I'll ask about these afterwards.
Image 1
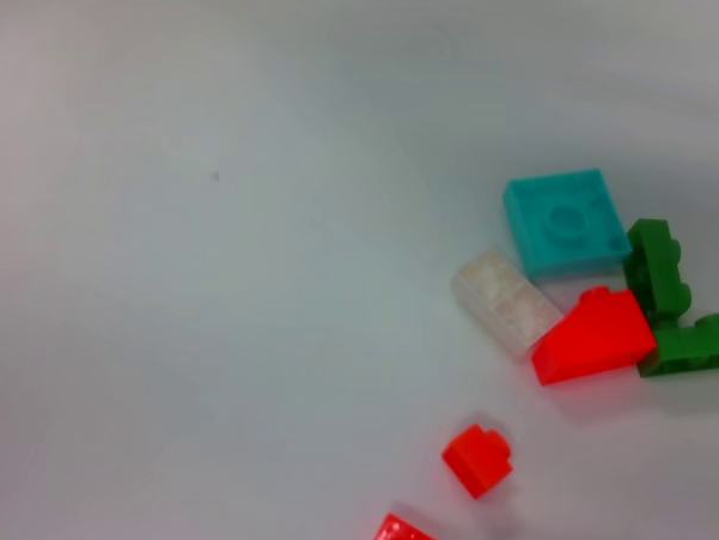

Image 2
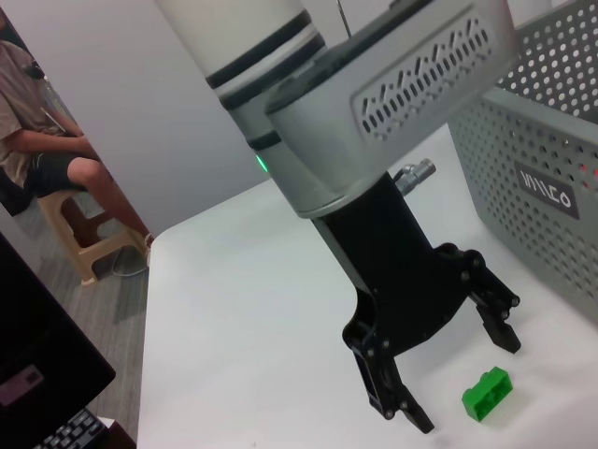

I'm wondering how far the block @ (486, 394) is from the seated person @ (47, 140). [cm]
215.1
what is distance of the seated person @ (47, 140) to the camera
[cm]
215.3
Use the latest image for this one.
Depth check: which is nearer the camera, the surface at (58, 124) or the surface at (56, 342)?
surface at (56, 342)
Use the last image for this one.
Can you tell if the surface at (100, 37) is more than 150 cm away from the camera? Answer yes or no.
No
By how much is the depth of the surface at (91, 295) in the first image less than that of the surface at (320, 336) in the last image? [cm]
24.0
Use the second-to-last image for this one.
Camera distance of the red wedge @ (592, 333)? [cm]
21.1
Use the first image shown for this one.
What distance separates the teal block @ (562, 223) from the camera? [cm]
23.1
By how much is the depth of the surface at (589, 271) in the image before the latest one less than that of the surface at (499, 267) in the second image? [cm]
20.8
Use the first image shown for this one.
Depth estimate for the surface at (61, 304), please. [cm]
21.9
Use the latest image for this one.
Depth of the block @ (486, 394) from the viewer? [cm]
34.1
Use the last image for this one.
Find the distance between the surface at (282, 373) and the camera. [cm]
44.2
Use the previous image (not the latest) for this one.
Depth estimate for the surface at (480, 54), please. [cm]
27.5
